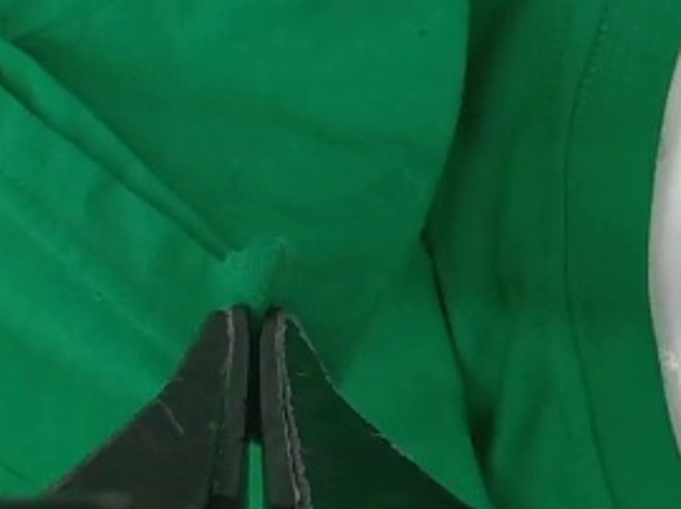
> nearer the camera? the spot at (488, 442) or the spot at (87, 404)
spot at (488, 442)
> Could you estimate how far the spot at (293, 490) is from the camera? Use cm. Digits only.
8.3
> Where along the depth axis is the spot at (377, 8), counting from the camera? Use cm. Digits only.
22.8
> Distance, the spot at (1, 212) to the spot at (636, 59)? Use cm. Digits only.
15.7
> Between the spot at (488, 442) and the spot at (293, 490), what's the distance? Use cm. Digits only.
16.8
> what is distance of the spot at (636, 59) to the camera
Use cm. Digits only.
21.8
